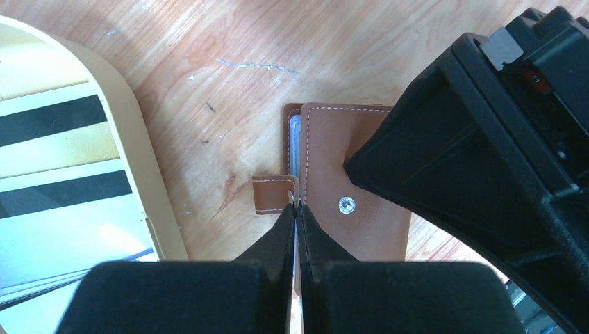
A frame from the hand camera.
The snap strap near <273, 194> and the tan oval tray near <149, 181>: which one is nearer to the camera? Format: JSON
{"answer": "tan oval tray"}

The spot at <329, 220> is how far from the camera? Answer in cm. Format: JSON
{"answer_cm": 15.9}

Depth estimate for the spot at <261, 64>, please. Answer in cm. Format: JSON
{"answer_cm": 15.8}

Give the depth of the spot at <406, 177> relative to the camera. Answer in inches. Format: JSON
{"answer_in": 4.8}

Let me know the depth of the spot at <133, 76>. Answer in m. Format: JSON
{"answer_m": 0.148}

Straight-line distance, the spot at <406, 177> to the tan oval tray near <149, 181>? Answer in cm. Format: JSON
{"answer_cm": 11.1}

